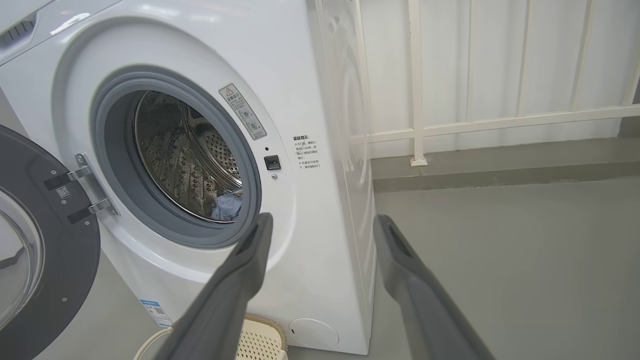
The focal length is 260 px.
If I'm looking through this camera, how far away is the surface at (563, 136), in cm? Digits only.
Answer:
104.2
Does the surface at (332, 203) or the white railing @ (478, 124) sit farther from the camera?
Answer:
white railing @ (478, 124)
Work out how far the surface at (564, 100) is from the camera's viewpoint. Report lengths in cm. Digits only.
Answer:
92.7
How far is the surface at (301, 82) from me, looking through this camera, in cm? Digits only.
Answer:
30.0
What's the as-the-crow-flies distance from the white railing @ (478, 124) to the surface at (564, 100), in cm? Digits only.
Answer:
31.8
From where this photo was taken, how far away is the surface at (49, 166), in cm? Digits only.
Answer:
41.5
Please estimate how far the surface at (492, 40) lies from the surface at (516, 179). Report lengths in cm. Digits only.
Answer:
52.6
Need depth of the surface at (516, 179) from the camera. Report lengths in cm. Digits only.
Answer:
98.2
